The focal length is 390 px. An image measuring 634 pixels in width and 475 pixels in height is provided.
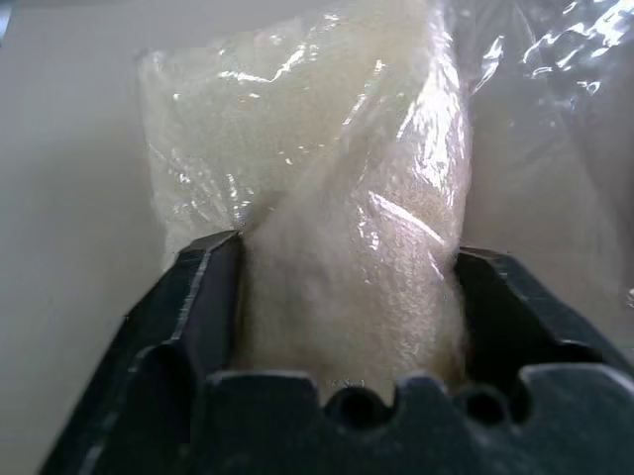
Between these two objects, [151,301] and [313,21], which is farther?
[313,21]

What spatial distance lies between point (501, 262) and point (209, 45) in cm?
9.0

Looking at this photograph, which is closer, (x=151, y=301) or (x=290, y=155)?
(x=151, y=301)

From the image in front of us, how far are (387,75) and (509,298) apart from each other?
0.055 metres

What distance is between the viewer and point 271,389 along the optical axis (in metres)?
0.057

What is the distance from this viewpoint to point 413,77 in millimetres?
86

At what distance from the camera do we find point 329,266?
0.260 ft

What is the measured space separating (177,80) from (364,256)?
6.9 cm

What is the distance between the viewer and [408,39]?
90 mm

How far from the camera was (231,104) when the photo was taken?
3.92 inches

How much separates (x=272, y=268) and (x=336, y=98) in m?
0.043

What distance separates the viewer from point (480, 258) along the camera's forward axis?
7.5 cm

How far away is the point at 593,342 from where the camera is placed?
0.195 feet

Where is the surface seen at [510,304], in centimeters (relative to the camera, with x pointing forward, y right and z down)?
(6.7, 3.5, 1.2)

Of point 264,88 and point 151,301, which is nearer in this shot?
point 151,301

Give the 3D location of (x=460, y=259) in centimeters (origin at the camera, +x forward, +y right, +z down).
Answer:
(8.2, 3.1, 0.5)

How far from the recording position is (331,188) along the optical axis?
85 mm

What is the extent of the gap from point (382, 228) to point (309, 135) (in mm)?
30

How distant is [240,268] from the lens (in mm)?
91

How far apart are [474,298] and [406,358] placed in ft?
0.059

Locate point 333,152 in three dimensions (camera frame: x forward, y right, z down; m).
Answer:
(0.088, 0.005, -0.019)
